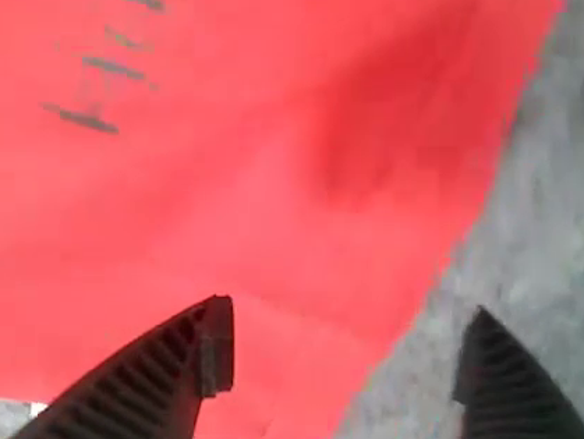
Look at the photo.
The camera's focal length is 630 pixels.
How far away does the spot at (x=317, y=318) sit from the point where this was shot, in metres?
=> The depth is 0.193 metres.
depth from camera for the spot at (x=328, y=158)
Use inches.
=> About 6.6 inches from the camera.
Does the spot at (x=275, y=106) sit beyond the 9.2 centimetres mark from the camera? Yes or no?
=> Yes
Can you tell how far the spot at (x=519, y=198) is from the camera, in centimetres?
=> The spot at (x=519, y=198) sits about 17.3 centimetres away.
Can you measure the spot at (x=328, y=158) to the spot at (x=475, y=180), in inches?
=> About 1.6 inches, straight-line.
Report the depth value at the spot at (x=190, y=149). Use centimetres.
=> The camera is 16.6 centimetres from the spot at (x=190, y=149).
